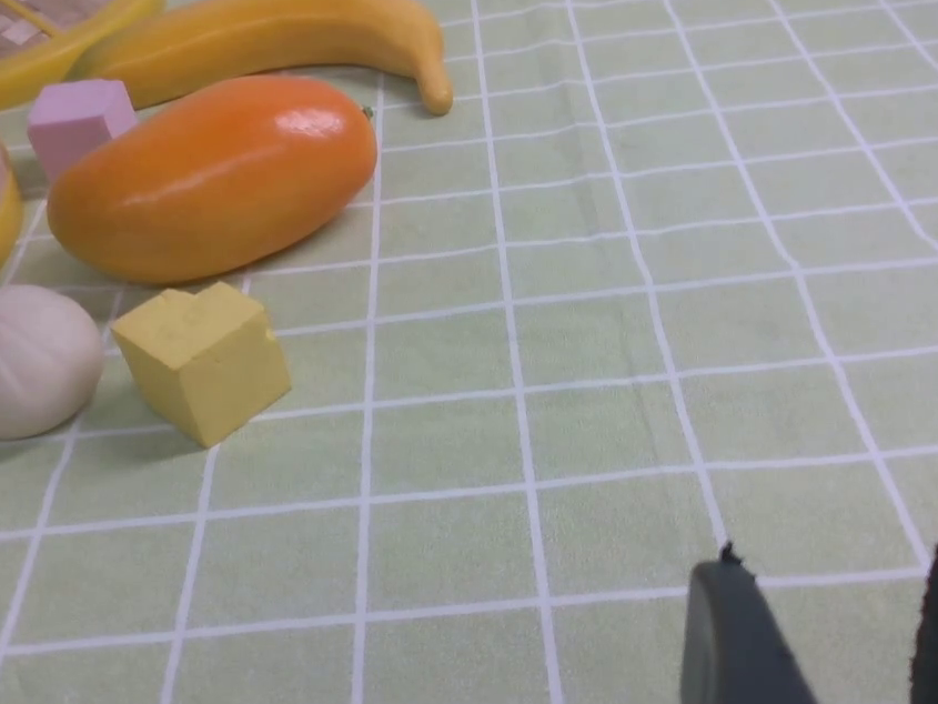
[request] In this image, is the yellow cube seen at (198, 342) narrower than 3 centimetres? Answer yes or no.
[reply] No
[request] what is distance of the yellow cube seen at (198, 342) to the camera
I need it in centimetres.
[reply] 29.4
